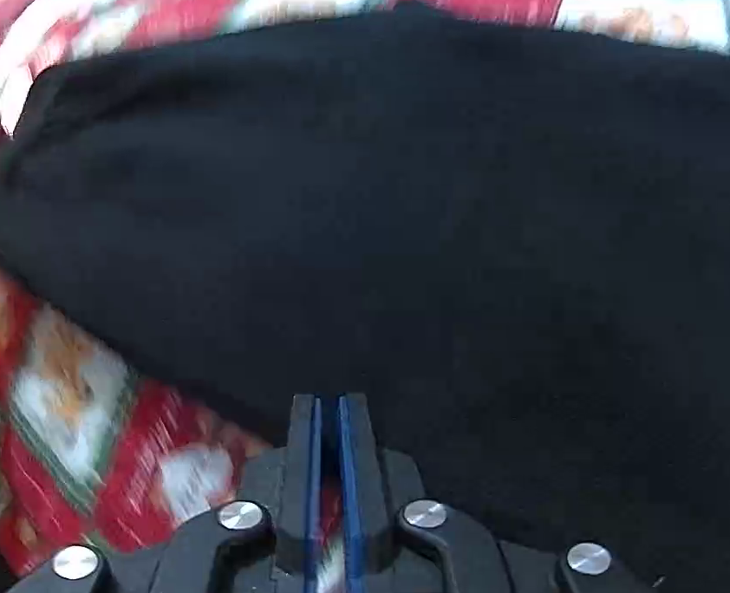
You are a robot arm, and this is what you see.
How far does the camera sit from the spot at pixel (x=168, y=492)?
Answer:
About 15.4cm.
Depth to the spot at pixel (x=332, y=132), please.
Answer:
About 17.2cm.
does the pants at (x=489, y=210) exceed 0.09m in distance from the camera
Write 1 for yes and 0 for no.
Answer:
1
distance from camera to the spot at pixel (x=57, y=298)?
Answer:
About 18.2cm.
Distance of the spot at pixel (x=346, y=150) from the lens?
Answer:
About 16.6cm.
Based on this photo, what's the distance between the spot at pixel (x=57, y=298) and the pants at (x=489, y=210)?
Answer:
About 16.0cm.
